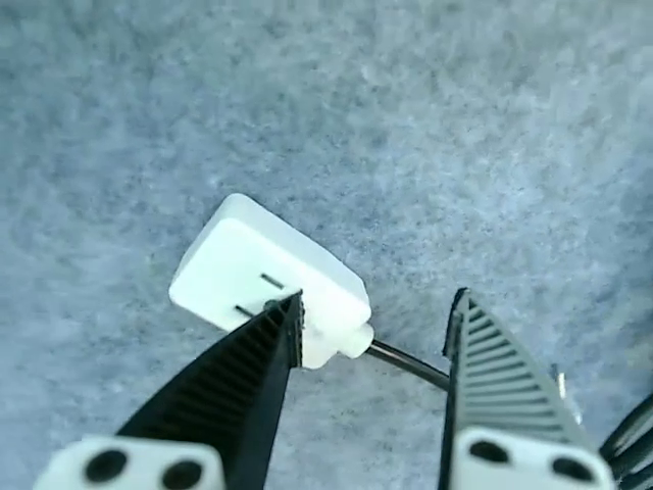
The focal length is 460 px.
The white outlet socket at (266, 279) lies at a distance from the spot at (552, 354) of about 0.094 m.
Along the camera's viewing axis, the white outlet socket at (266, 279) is 0.122 m out.
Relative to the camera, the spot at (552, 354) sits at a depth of 0.146 m.
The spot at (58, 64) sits 0.101 m from the camera.
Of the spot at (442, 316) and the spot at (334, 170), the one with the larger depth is the spot at (442, 316).
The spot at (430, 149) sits 0.111 m from the camera.
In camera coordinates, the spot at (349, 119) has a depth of 0.107 m.
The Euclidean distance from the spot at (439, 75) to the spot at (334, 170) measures 0.032 m.
